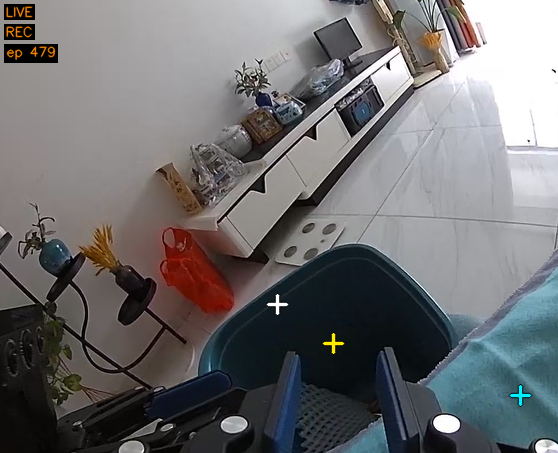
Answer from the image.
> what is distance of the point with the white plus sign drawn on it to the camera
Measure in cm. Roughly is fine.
Estimated at 31 centimetres.
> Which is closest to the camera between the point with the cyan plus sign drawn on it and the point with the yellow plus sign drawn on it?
The nearer one is the point with the cyan plus sign drawn on it.
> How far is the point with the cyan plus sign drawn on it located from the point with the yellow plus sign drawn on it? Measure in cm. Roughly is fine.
Best guess: 24 centimetres.
